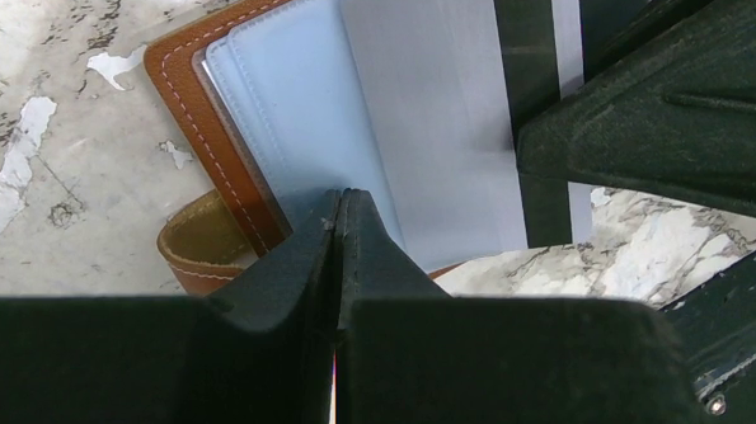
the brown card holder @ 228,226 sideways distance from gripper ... left: 0.030 meters
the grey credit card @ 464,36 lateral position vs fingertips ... right: 0.030 meters
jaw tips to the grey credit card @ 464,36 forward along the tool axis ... 0.022 meters
